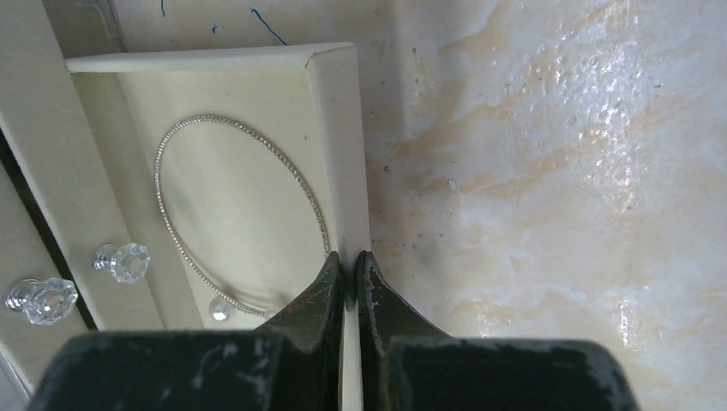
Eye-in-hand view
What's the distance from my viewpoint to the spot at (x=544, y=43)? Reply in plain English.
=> The spot at (x=544, y=43) is at a depth of 13.1 centimeters.
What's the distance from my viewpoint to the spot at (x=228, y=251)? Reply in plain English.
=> The spot at (x=228, y=251) is at a depth of 21.0 centimeters.
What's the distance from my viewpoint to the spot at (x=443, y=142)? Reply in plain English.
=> The spot at (x=443, y=142) is at a depth of 15.9 centimeters.
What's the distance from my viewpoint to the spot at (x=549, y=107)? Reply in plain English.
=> The spot at (x=549, y=107) is at a depth of 14.0 centimeters.
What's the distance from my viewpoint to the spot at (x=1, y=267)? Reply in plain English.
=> The spot at (x=1, y=267) is at a depth of 14.4 centimeters.
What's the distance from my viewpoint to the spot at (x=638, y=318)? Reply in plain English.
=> The spot at (x=638, y=318) is at a depth of 16.8 centimeters.
